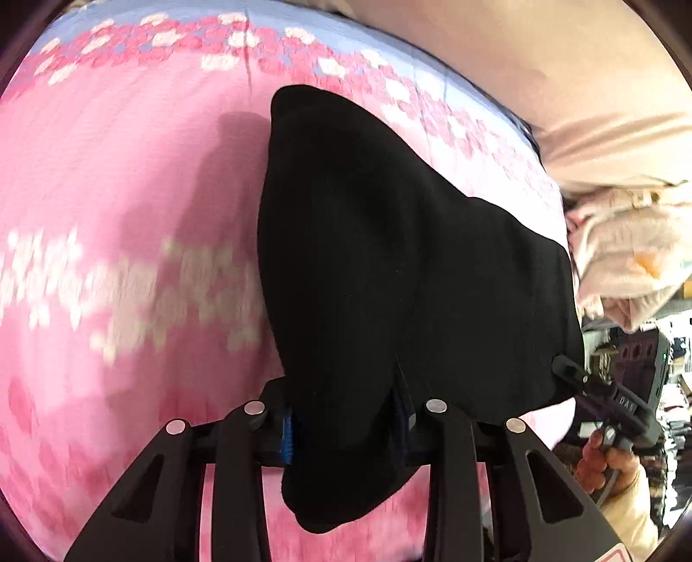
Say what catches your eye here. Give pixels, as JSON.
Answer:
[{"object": "black pants", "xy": [389, 259]}]

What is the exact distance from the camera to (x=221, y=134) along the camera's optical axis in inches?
6.01

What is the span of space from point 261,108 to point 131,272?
6.09 inches

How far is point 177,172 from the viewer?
5.32 inches

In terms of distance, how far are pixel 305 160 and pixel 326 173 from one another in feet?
0.045

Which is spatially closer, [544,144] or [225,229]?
[225,229]

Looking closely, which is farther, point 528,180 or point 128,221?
point 528,180

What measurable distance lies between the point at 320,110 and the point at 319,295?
12.2cm

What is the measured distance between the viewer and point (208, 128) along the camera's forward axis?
14.8cm

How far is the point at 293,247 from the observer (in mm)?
115

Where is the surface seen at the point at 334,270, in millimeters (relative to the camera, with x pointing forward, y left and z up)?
(115, 6, 8)

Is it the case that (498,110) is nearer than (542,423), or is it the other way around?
(542,423)

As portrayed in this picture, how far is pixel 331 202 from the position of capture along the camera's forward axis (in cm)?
12.8

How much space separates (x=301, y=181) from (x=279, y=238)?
0.108 feet

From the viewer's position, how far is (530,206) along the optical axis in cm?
38.4

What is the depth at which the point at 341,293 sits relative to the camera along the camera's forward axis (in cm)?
11.1

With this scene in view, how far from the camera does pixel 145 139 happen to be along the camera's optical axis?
12.4cm

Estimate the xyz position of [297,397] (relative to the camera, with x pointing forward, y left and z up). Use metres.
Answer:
(0.095, 0.019, -0.041)
